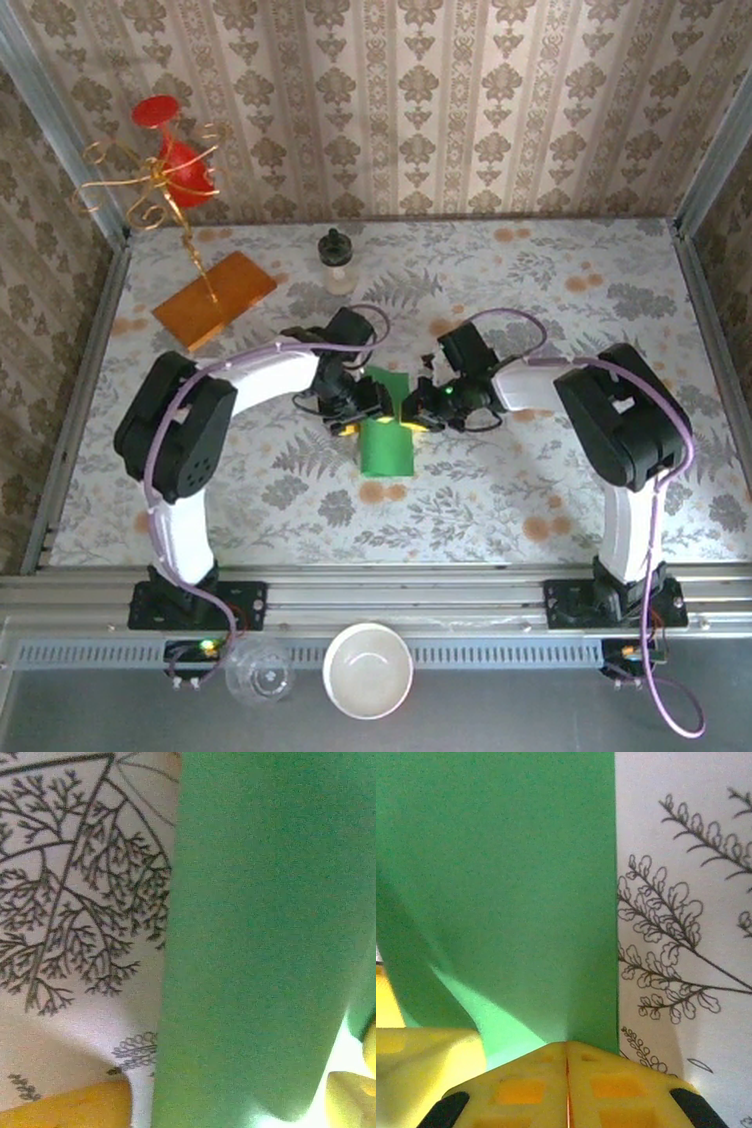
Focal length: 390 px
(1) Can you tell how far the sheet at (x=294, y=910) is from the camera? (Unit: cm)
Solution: 7.0
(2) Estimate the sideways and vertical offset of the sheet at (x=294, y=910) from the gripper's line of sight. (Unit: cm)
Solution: right 1.2; up 4.8
